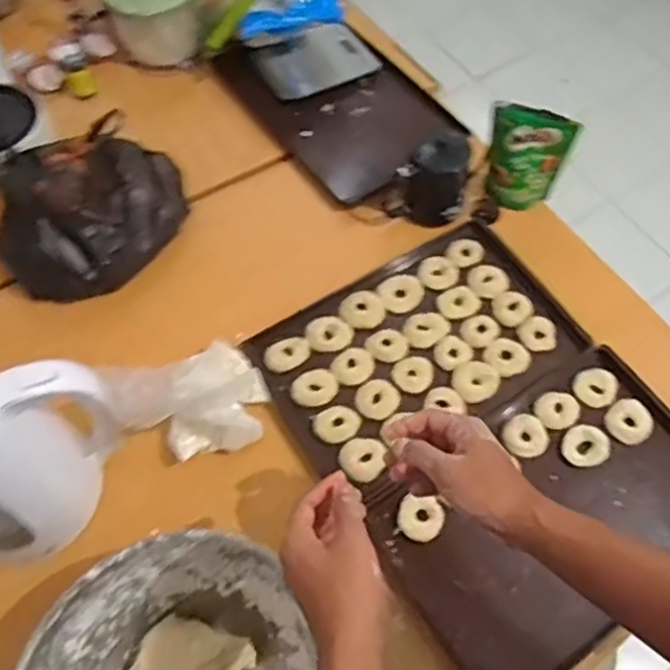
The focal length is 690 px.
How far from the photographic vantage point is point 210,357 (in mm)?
803

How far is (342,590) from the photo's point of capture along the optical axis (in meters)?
0.506

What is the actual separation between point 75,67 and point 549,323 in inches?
30.01

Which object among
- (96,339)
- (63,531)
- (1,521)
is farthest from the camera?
(96,339)

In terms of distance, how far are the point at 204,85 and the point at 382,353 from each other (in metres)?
0.507

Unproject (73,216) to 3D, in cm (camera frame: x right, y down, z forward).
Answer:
(-30.2, -13.9, 82.9)

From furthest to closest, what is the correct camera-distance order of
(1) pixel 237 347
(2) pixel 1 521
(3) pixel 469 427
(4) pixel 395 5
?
(4) pixel 395 5, (1) pixel 237 347, (2) pixel 1 521, (3) pixel 469 427

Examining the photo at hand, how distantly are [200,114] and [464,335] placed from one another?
498 mm

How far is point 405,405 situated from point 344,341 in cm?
10.7

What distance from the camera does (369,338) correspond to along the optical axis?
2.806 feet

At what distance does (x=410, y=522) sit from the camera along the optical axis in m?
0.750

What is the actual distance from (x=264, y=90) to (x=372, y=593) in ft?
2.613

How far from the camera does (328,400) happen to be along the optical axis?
0.821 meters

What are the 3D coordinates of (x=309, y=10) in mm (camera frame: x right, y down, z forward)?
(-38, -468, 974)

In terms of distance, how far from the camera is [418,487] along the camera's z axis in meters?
0.613

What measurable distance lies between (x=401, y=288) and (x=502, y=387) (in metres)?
0.179

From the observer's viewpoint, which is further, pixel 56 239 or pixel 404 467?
pixel 56 239

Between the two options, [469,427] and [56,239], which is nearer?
[469,427]

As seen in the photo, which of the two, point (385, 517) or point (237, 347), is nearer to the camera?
point (385, 517)

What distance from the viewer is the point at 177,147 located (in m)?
0.965

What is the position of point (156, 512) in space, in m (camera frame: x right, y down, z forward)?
(-0.191, 0.190, 0.786)

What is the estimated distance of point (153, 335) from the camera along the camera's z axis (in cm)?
94.5

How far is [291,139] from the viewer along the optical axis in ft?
3.377
